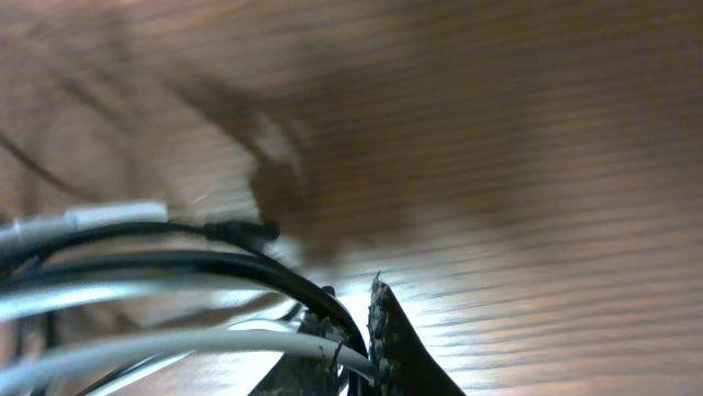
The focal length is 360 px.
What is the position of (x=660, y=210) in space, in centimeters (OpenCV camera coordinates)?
(10.3, 0.5, 11.7)

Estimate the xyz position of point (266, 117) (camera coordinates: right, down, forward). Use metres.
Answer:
(-0.027, -0.026, 0.118)

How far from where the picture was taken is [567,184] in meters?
0.117

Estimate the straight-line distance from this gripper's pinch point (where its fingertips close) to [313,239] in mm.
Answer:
36

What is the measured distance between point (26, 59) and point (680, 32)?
0.212 metres

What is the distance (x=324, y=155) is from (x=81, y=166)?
85mm

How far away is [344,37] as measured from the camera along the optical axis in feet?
0.376

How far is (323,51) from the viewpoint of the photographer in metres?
0.115

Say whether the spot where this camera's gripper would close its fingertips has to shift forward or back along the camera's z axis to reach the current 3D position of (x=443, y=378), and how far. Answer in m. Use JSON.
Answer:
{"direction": "back", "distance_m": 0.039}

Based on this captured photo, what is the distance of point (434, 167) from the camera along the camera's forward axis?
0.118 metres

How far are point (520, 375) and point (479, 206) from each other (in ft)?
0.206

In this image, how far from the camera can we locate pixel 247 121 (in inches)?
4.68

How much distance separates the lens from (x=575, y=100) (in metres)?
0.114

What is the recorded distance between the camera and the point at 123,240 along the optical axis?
4.92 inches

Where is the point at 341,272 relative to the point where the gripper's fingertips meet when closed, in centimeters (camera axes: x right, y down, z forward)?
(-0.2, -0.9, 2.9)

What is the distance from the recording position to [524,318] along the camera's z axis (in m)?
0.123

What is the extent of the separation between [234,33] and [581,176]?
12.3 cm

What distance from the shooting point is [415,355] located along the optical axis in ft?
0.201

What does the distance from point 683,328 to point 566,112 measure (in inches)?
3.33

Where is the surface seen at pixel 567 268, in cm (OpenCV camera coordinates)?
(7.4, 2.5, 12.0)

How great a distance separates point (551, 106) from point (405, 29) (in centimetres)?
5.3

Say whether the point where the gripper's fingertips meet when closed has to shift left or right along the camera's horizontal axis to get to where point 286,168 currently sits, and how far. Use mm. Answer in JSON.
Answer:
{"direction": "left", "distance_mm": 21}
